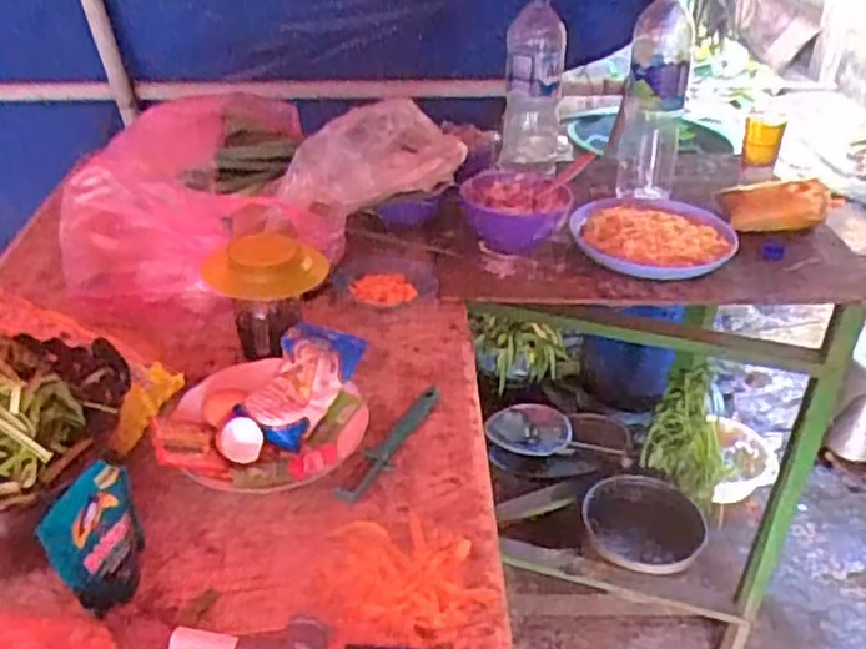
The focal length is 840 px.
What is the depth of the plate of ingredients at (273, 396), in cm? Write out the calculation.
Opposite edges: (161, 464), (367, 342)
Physical size ≈ 22.4 cm
Size in pixels = √((367 − 161)² + (464 − 342)²) = 239 px
Depth = focal length × physical size / size in pixels = 840 × 22.4 / 239 = 78.7 cm
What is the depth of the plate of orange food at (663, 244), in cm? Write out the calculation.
Opposite edges: (572, 237), (738, 242)
Physical size ≈ 22.6 cm
Size in pixels = √((738 − 572)² + (242 − 237)²) = 166 px
Depth = focal length × physical size / size in pixels = 840 × 22.6 / 166 = 114.4 cm
